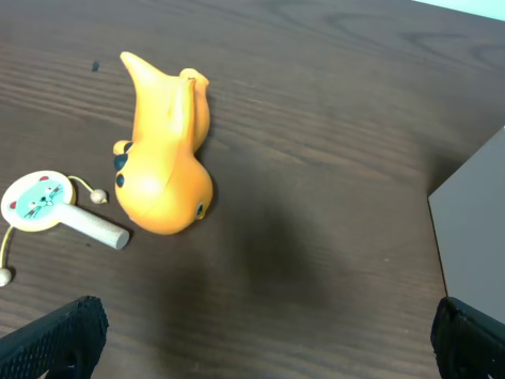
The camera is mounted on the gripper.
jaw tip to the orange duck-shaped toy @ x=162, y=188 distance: 0.148 meters
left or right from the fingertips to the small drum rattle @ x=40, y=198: Left
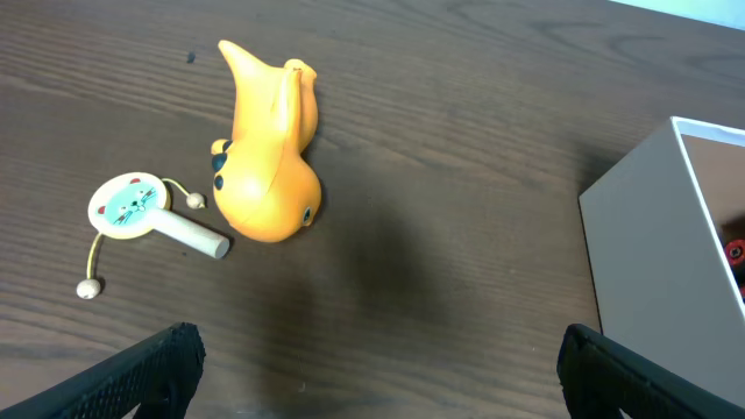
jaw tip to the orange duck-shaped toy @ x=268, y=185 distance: 0.147 meters
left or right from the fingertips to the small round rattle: Left
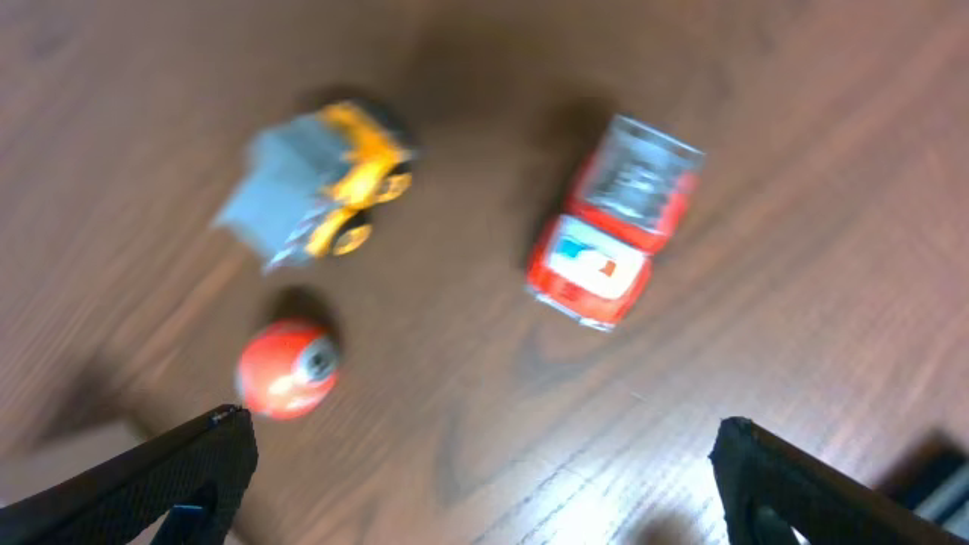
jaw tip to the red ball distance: 0.221 meters
